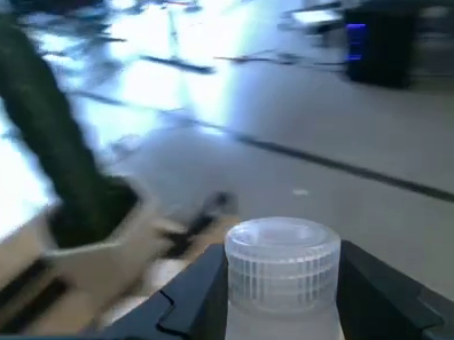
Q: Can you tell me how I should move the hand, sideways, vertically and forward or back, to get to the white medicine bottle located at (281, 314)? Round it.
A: Left 0.00 metres, down 0.01 metres, back 0.02 metres
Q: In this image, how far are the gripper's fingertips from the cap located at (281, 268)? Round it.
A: Roughly 0.02 metres
